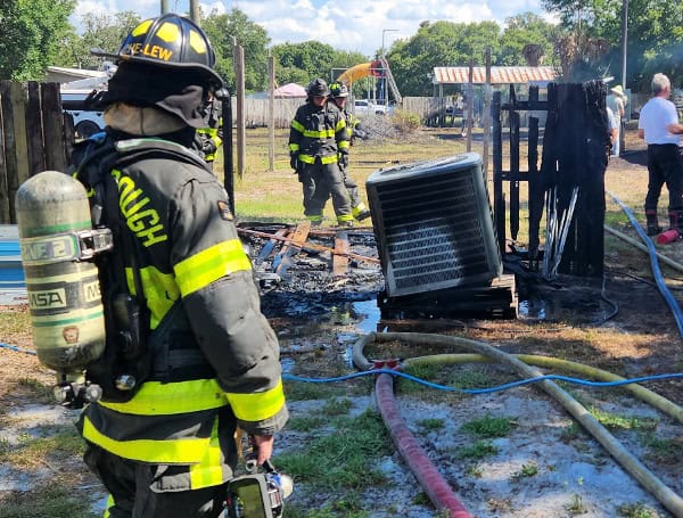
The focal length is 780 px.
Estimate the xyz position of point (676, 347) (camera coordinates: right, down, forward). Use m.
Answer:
(2.45, 0.65, 5.67)

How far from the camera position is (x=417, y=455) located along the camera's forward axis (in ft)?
12.1

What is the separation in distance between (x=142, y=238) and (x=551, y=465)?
2534 mm

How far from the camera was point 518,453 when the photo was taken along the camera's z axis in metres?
3.93

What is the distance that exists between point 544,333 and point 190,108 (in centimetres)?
444

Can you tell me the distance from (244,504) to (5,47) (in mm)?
38777

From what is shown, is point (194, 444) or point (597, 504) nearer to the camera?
point (194, 444)

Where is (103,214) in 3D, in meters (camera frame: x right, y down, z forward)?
(-0.65, -0.12, 2.13)

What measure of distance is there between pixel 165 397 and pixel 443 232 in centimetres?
422

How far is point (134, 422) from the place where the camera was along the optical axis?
2158mm

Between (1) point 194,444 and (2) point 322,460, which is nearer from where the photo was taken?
(1) point 194,444

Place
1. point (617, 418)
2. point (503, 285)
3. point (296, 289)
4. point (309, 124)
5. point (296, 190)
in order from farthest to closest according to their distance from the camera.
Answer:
point (296, 190) → point (309, 124) → point (296, 289) → point (503, 285) → point (617, 418)

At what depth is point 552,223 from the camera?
754 cm

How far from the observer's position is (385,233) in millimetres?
6129

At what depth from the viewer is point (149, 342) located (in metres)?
2.13

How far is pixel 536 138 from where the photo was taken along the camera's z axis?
7.39 metres

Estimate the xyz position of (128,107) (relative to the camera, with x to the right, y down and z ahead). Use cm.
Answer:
(-60, -43, 219)

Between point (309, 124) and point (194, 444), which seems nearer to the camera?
point (194, 444)

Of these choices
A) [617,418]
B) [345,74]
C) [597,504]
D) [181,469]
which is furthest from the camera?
[345,74]

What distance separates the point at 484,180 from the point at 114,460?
14.2ft

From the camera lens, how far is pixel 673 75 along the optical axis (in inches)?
1549

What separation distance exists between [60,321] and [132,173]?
0.43 meters

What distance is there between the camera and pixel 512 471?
3.74m
